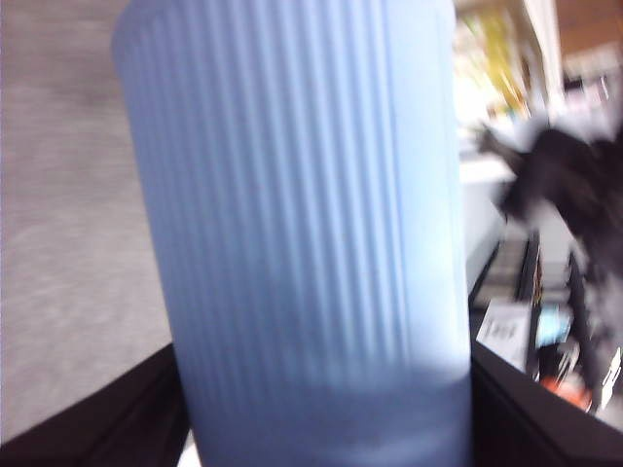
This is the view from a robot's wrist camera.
- Is point (x=258, y=174) out past 3 in from the camera?
A. No
B. Yes
- A
- For this image, determine the depth of point (x=205, y=384).
A. 3.0 in
B. 2.0 in
C. 6.5 in
D. 4.4 in
- A
- Point (x=131, y=321) — depth?
A. 5.3 in
B. 11.6 in
- B
- Tell me the distance from the viewpoint to point (x=313, y=186).
A. 2.5 in
B. 5.0 in
- A
- How far back from the lens is point (x=495, y=365)?
A. 2.6 in
B. 1.7 in
C. 6.0 in
D. 3.9 in
- D
